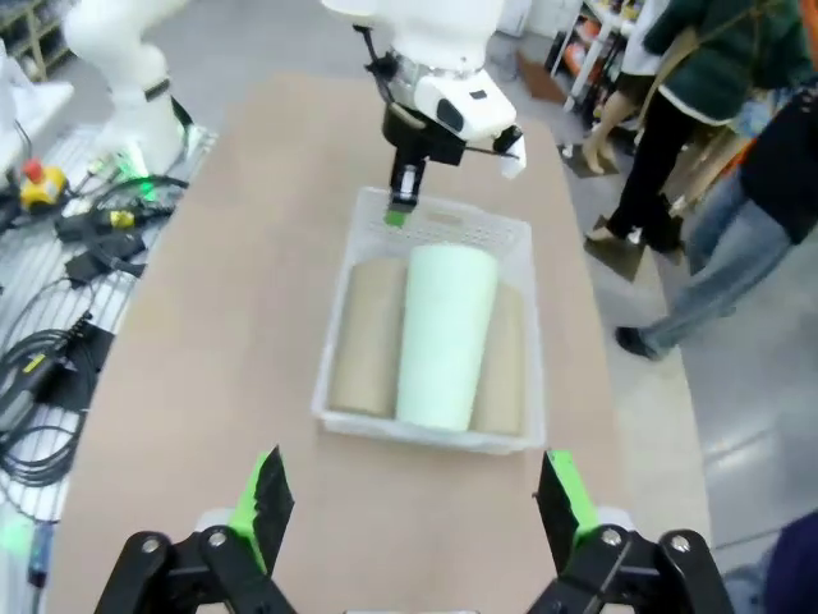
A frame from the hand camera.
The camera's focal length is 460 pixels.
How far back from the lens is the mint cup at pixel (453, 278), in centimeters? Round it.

roughly 38cm

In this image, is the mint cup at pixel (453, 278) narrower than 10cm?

yes

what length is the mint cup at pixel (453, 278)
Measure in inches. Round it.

roughly 6in

